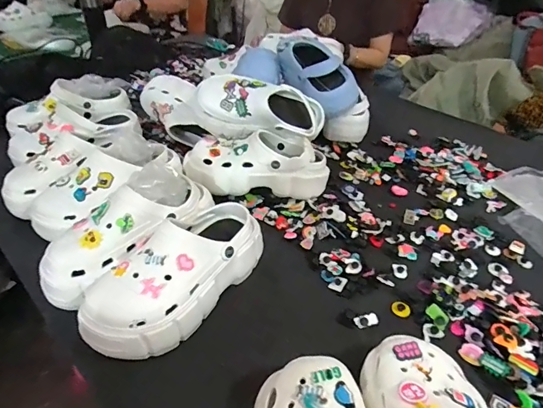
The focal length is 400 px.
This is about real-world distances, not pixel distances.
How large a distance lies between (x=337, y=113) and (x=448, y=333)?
46.3 centimetres

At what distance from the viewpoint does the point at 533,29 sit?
6.467 feet

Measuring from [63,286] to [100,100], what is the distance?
50.9 centimetres

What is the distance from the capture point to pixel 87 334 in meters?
0.486

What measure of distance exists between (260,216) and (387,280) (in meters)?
0.240

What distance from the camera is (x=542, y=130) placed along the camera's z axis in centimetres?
119.6

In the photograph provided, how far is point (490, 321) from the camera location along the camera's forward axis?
1.714 feet

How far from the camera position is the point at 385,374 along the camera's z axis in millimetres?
407

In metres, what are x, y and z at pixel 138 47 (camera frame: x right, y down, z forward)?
(-0.435, -0.512, 1.300)

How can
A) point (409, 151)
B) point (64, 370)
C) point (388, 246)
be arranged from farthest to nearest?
point (64, 370) > point (409, 151) > point (388, 246)

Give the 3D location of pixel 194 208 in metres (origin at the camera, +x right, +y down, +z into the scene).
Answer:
(-0.117, 0.007, 0.607)

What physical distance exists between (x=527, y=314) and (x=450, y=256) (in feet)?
0.430

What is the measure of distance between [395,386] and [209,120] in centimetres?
56.8

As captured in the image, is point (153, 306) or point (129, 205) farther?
point (129, 205)

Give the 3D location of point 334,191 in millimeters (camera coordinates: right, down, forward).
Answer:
(120, -23, 760)

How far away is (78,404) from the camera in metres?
1.285

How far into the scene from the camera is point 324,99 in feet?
2.596

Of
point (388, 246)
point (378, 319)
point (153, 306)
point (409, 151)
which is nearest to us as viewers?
point (153, 306)

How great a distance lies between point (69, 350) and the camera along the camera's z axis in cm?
128.8

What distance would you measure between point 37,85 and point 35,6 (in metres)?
1.325

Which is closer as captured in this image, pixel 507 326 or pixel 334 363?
pixel 334 363

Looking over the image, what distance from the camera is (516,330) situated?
50.7 centimetres

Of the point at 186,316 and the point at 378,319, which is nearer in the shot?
the point at 186,316
